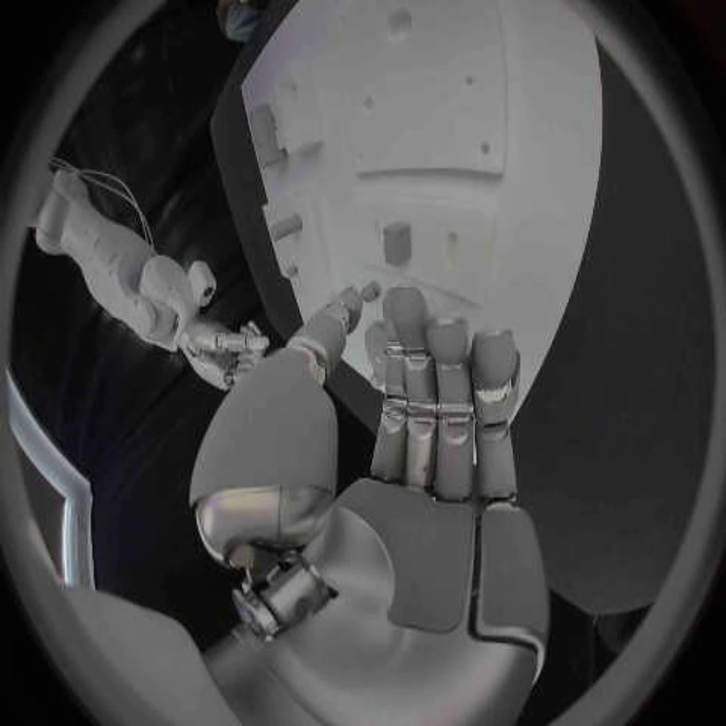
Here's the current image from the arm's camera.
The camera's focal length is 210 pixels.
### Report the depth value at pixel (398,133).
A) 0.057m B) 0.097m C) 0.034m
B

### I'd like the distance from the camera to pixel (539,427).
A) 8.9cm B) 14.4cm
B

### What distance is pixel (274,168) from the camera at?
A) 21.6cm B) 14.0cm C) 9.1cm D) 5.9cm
A

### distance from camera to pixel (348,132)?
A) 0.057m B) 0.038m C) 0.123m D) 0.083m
C

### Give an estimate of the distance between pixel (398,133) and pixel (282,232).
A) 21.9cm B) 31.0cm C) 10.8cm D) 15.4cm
D

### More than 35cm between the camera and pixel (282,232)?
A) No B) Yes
A

